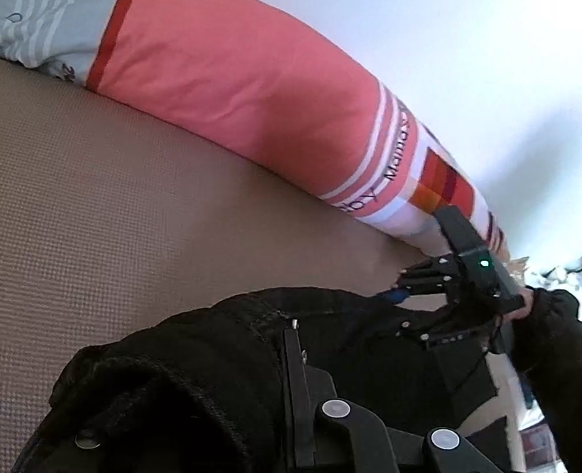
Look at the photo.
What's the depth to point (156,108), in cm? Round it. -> It's 31 cm away.
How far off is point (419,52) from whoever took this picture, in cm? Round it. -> Its depth is about 38 cm.
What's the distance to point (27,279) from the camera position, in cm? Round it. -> 17 cm from the camera.
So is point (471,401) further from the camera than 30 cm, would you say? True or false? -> true
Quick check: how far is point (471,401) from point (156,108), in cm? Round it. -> Straight line: 61 cm.
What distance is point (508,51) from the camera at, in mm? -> The depth is 389 mm.
